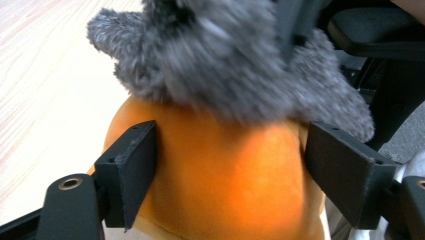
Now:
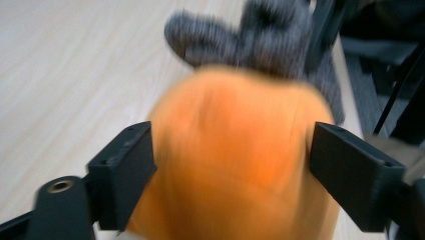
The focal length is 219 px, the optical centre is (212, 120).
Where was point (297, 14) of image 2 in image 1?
moved
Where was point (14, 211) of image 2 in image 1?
out of view
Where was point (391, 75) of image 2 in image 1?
[355, 81]
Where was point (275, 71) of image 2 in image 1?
moved
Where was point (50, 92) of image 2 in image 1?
out of view
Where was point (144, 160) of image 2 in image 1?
on the gripper
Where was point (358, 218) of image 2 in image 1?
on the gripper
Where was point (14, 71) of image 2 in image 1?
out of view
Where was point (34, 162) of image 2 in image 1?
out of view
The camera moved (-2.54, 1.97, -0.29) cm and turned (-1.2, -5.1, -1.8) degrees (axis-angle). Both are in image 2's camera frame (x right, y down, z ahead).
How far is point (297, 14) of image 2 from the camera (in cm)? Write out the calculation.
Match in image 1: it moved, so can't triangulate
Estimated depth ≈ 11.5 cm
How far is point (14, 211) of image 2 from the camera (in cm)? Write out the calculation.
Match in image 1: out of view, so can't triangulate
Estimated depth ≈ 16.7 cm
